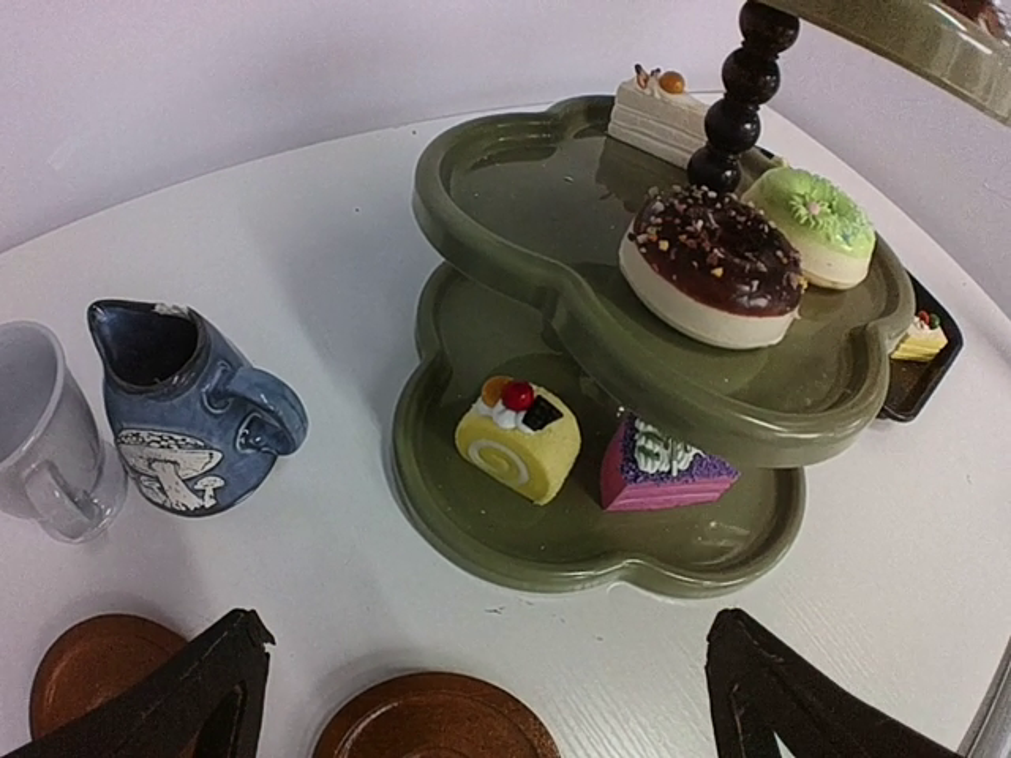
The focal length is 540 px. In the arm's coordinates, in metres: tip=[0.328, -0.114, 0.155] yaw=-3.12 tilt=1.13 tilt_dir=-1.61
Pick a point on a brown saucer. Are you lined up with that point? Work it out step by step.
Brown saucer: at (416, 714)
Going straight down, the gripper lands at: (445, 699)
Gap right in the picture ~ -0.013 m
Gap up in the picture ~ -0.008 m
Picture right, in the arm's axes = (cos(yaw), sin(yaw)) = (cos(-3.12), sin(-3.12)) = (-1.000, -0.022)
Picture up, in the arm's axes = (-sin(yaw), cos(yaw)) = (0.022, -1.000)
Move = gap right * picture right + gap up * picture up = -0.013 * (-1.000, -0.022) + (-0.008) * (0.022, -1.000) = (0.013, 0.008) m
Goal = tip + move = (0.328, -0.114) + (0.013, 0.008) = (0.341, -0.106) m
Distance to move = sqrt(0.013**2 + 0.008**2) = 0.015 m
Lined up (within 0.02 m)? 0.015 < 0.02, so yes
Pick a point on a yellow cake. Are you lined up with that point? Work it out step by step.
Yellow cake: at (517, 433)
Going straight down, the gripper lands at: (445, 699)
Gap right in the picture ~ 0.025 m
Gap up in the picture ~ 0.114 m
Picture right, in the arm's axes = (cos(yaw), sin(yaw)) = (cos(-3.12), sin(-3.12)) = (-1.000, -0.022)
Picture up, in the arm's axes = (-sin(yaw), cos(yaw)) = (0.022, -1.000)
Move = gap right * picture right + gap up * picture up = 0.025 * (-1.000, -0.022) + 0.114 * (0.022, -1.000) = (-0.022, -0.115) m
Goal = tip + move = (0.328, -0.114) + (-0.022, -0.115) = (0.306, -0.229) m
Distance to move = sqrt((-0.022)**2 + (-0.115)**2) = 0.117 m
Lined up (within 0.02 m)? 0.117 >= 0.02, so no
